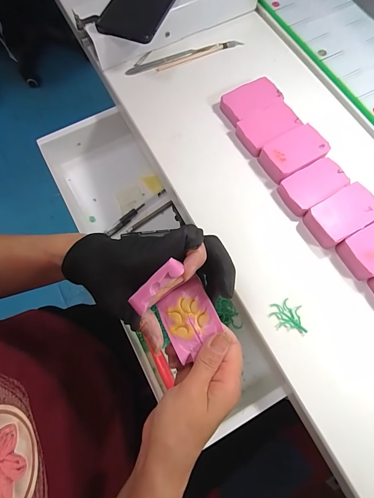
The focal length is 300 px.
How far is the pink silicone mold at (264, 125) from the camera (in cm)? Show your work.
Endpoints: (242, 143), (290, 107)
Actual size ≈ 7.4 cm
Apparent size = √((290 − 242)² + (143 − 107)²) = 60 px
Distance from the camera = focal length × actual size / apparent size = 300 × 7.4 / 60 = 37.0 cm
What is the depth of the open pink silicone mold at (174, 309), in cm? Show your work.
Endpoints: (151, 276), (206, 340)
Actual size ≈ 6.7 cm
Apparent size = √((206 − 151)² + (340 − 276)²) = 84 px
Distance from the camera = focal length × actual size / apparent size = 300 × 6.7 / 84 = 23.9 cm
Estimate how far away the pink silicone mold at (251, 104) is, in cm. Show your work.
Endpoints: (223, 114), (274, 84)
Actual size ≈ 7.5 cm
Apparent size = √((274 − 223)² + (114 − 84)²) = 59 px
Distance from the camera = focal length × actual size / apparent size = 300 × 7.5 / 59 = 38.1 cm
